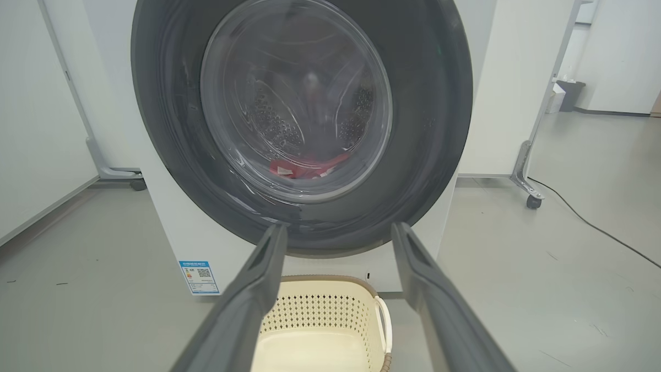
The surface at column 163, row 103 and the surface at column 68, row 165: which of them is farther from the lens? Answer in JSON.
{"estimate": "surface at column 68, row 165"}

Determine whether the surface at column 460, row 34 or the surface at column 308, row 9 is closer to the camera. Answer in JSON.
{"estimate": "surface at column 460, row 34"}

Along the viewing direction, how far away is the surface at column 316, row 236? Report lengths in inches. Answer in JSON.
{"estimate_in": 16.9}

what is distance of the surface at column 349, row 152 to the camera
Report lengths in inches. Answer in JSON.
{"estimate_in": 17.6}

What distance is the surface at column 407, row 214 from the camera at? Report lengths in inches. Answer in JSON.
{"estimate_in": 15.6}

